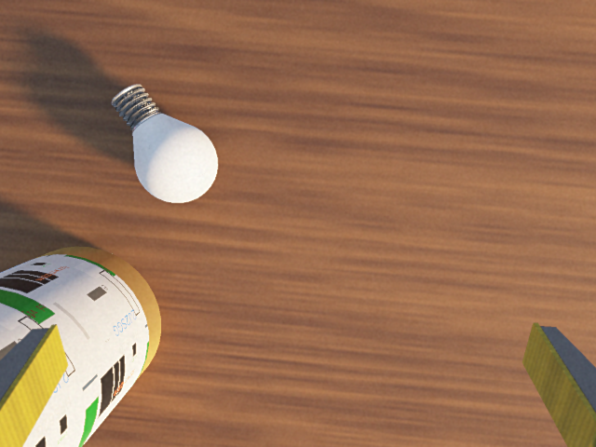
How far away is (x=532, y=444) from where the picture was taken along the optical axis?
227 millimetres

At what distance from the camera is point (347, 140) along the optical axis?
209 mm

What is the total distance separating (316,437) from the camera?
0.235 metres

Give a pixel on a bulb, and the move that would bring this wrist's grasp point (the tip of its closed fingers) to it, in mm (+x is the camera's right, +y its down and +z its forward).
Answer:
[166, 149], offset (-48, -55, 67)

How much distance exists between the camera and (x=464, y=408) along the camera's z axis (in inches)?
8.91

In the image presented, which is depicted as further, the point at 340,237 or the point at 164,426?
the point at 164,426

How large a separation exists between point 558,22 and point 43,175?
0.221 metres

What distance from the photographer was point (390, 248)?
216 millimetres

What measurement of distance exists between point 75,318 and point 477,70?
0.575ft

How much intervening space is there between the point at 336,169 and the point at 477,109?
6.2cm

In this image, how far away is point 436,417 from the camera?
0.228m

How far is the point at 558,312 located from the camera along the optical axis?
0.704 ft

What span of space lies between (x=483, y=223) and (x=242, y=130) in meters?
0.108

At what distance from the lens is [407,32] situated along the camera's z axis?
19.9 cm

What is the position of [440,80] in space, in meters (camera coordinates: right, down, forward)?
(0.058, -0.058, 0.202)

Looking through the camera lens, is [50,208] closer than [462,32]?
No

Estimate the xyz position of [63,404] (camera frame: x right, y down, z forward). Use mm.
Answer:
(-69, 53, 153)

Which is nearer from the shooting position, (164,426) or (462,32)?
(462,32)
